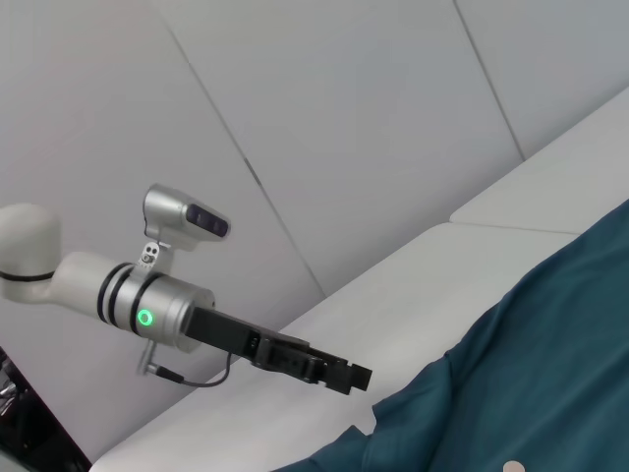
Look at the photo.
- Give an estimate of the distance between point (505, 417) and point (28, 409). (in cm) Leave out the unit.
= 162.7
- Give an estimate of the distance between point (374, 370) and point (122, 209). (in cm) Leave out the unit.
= 42.4
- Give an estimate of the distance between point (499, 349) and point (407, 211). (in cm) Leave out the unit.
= 44.2
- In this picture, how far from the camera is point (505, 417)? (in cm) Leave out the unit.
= 43.1
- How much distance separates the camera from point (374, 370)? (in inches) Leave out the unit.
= 24.0
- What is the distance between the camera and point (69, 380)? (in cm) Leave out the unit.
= 80.7
